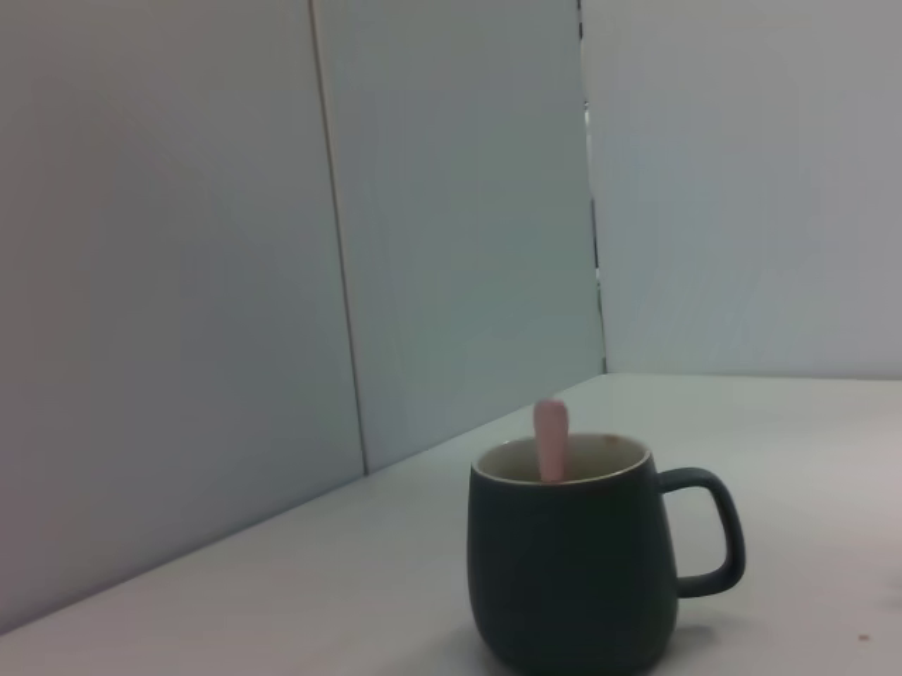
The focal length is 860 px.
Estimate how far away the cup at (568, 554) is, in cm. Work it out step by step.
Actual size ≈ 12.1 cm
Opposite edges: (468, 554), (744, 554)
Size in the image = 744 - 468 = 276 px
Distance from the camera = focal length × actual size / size in the image = 860 × 12.1 / 276 = 37.7 cm
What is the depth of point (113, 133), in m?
0.501
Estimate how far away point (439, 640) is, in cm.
40.7
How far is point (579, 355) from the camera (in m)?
0.938
